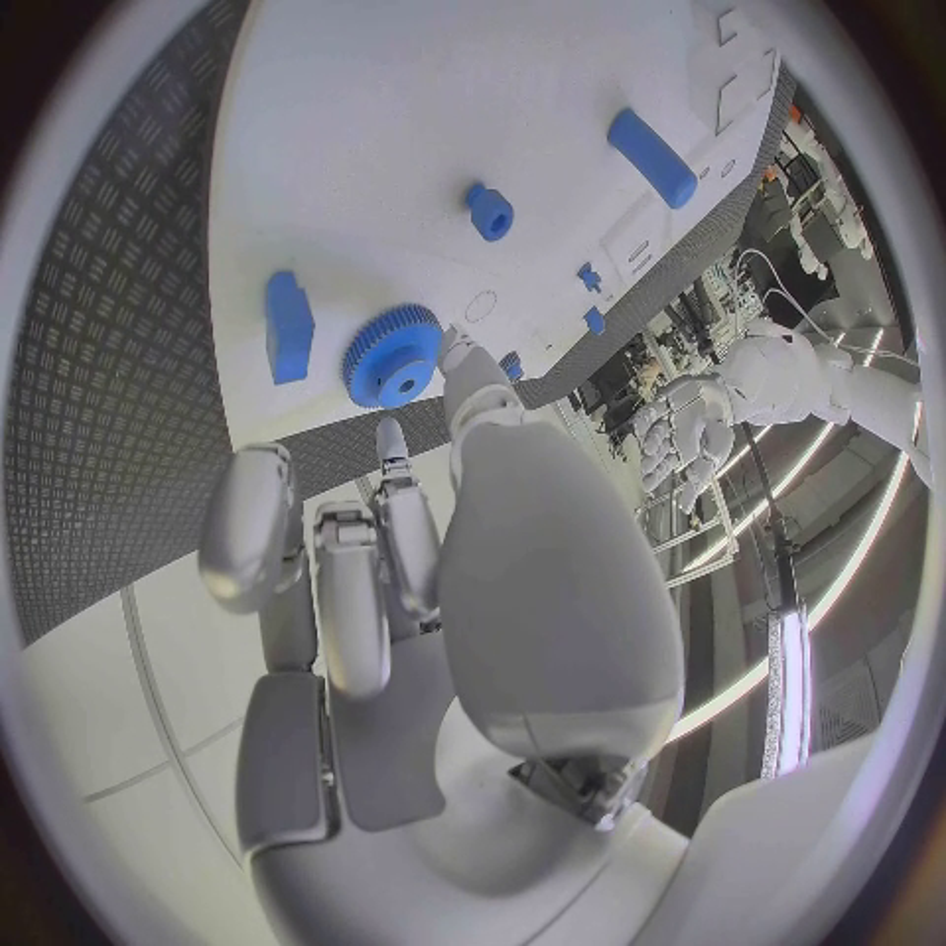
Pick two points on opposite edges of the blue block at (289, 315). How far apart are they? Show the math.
Real size ≈ 3.2 cm
Endpoints: (287, 270), (292, 380)
Size in the image = √((292 - 287)² + (380 - 270)²) = 110 px
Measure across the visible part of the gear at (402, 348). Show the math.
Real size ≈ 5.7 cm
Endpoints: (352, 399), (434, 317)
Size in the image = √((434 - 352)² + (399 - 317)²) = 116 px
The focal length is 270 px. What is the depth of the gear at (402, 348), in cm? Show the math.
Depth = focal length × real size / size in the image = 270 × 5.7 / 116 = 13.3 cm
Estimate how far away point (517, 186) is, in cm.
8.6
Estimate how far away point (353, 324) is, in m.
0.114
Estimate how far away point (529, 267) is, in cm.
15.1
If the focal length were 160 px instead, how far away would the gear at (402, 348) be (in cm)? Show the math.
Depth = focal length × real size / size in the image = 160 × 5.7 / 116 = 7.9 cm
